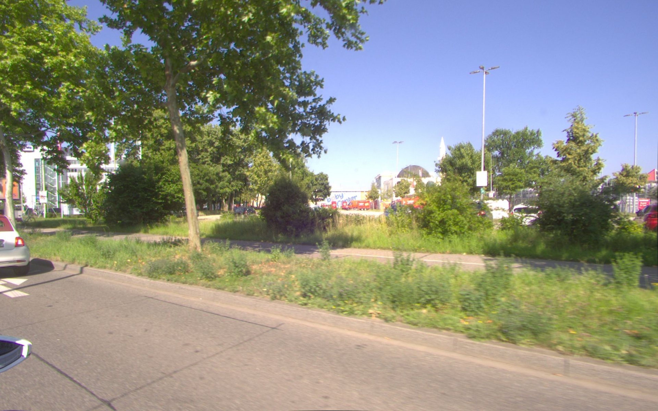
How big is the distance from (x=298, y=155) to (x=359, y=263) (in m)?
3.60

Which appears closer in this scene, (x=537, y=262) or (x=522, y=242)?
(x=537, y=262)

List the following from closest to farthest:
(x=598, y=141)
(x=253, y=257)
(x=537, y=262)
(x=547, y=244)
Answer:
(x=253, y=257) → (x=537, y=262) → (x=547, y=244) → (x=598, y=141)

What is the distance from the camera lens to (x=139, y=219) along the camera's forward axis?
967 inches

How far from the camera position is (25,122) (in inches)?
712

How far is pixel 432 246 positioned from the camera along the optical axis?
12.0 m

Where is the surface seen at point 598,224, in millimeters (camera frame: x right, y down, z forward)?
(8047, 358, 10053)

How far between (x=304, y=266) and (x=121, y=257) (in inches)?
197

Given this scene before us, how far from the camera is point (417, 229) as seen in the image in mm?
13698

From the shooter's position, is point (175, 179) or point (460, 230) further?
point (175, 179)

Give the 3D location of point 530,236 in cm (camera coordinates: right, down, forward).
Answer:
(681, 81, 1139)

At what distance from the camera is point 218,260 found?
8756 millimetres

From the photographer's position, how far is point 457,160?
31922 millimetres

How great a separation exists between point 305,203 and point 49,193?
4867 cm

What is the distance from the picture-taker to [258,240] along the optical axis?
53.2 feet

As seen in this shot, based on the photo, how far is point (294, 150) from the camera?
9.79 metres

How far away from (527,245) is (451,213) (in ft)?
8.59

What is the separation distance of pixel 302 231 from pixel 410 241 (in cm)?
615

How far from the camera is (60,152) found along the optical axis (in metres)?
20.6

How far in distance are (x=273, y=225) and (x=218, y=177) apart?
5516 cm

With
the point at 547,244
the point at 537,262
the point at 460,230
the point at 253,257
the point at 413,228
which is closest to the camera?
the point at 253,257

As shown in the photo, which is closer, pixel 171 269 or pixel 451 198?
pixel 171 269

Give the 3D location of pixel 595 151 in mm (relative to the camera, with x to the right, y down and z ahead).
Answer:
(12943, -2819, 16375)
